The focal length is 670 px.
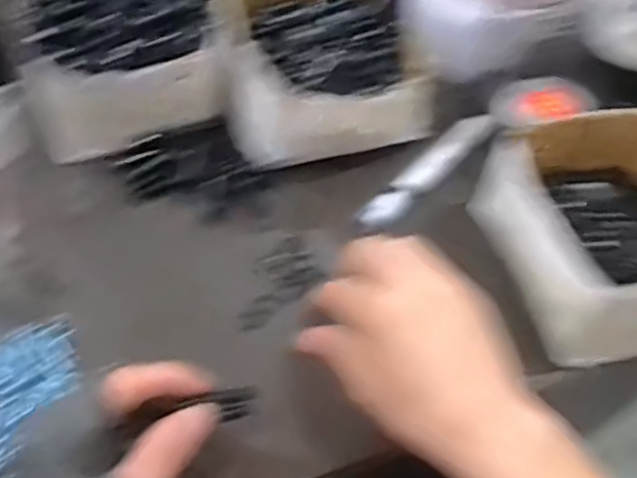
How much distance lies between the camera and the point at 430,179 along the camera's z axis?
497 mm

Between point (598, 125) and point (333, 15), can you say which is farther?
point (333, 15)

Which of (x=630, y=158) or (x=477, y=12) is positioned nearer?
(x=630, y=158)

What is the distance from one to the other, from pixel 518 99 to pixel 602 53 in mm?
74

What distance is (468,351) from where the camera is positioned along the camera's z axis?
33.8 centimetres

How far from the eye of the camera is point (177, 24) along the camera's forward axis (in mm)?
466

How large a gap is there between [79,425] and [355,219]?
238 mm

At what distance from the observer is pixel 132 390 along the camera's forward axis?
32.4cm

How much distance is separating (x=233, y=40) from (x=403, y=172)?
163 mm

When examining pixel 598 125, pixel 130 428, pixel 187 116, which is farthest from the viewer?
pixel 187 116

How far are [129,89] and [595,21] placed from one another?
1.142ft

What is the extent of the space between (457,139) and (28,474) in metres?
0.376

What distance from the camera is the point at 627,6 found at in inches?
19.18

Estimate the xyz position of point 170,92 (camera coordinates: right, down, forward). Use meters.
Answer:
(-0.108, -0.108, 0.480)

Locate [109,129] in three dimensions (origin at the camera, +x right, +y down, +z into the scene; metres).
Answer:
(-0.155, -0.081, 0.483)

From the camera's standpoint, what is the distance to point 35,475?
300 mm

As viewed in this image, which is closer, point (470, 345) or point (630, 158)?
point (470, 345)

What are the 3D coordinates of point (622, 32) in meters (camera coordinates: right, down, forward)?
(0.222, -0.151, 0.492)

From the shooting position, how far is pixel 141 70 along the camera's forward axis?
456 mm

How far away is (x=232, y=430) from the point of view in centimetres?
37.3

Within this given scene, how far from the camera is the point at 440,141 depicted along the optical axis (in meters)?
0.525

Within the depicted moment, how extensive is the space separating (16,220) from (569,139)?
59.7 cm

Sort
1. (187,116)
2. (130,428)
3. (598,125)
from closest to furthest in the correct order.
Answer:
(130,428) < (598,125) < (187,116)
